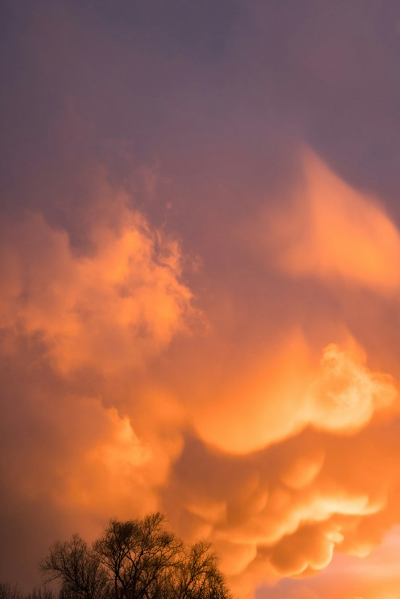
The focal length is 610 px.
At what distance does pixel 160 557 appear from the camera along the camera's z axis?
54321 mm

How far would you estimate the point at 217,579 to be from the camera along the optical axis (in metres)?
66.5

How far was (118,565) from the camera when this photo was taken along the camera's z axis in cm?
5394

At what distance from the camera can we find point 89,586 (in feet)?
174

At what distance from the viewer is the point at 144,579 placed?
176ft

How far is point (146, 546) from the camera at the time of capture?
54818 millimetres

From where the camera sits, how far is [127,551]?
54.4 m
